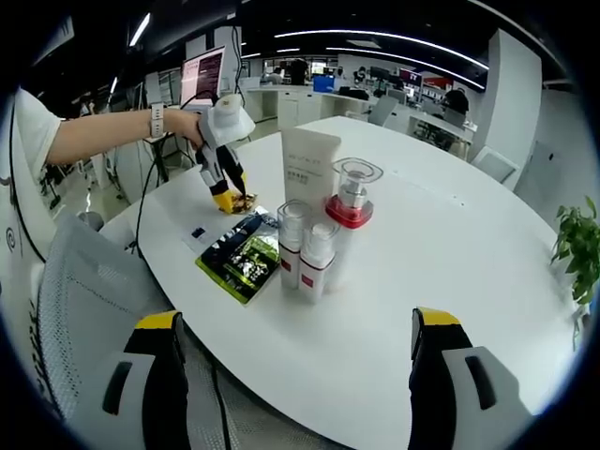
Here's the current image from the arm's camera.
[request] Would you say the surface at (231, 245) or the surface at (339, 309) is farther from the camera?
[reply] the surface at (231, 245)
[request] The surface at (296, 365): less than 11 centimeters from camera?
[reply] nope
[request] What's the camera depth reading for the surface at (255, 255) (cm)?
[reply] approx. 28.7 centimeters
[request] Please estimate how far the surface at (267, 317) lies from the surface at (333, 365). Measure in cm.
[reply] approx. 9.7 centimeters
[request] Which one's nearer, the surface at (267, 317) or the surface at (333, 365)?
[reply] the surface at (333, 365)
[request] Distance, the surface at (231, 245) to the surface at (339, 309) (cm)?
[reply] approx. 18.9 centimeters
